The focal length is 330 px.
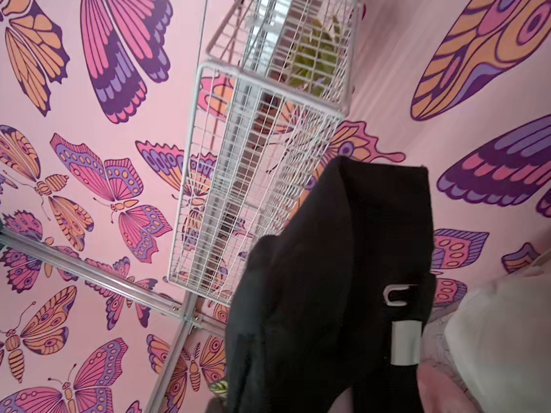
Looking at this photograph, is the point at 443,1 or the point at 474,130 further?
the point at 474,130

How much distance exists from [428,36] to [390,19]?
0.038 m

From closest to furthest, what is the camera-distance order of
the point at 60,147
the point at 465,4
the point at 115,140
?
the point at 465,4 < the point at 115,140 < the point at 60,147

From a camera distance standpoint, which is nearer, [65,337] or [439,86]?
[439,86]

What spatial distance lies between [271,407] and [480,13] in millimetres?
340

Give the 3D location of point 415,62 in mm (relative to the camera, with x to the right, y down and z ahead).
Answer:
(130, -126, 342)

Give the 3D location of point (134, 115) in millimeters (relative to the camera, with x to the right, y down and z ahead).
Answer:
(-207, -122, 461)

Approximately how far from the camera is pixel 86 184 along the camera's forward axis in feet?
1.945

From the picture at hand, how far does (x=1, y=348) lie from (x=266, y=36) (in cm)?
86.1

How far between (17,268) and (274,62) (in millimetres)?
872

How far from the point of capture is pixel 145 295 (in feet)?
2.713

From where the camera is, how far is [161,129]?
466 mm

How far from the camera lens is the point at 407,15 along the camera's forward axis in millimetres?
319

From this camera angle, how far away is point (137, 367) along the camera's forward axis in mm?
749

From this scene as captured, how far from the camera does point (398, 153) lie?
41.0 centimetres

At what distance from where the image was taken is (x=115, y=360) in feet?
2.433

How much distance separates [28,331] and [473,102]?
95.1 centimetres

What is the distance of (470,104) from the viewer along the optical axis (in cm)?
35.7

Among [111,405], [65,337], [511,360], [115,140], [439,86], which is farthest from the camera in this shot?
[65,337]

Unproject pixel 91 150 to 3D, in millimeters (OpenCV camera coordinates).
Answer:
(-317, -89, 528)

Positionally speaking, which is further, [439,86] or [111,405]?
[111,405]

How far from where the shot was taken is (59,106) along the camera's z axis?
478mm

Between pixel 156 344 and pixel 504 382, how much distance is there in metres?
0.742
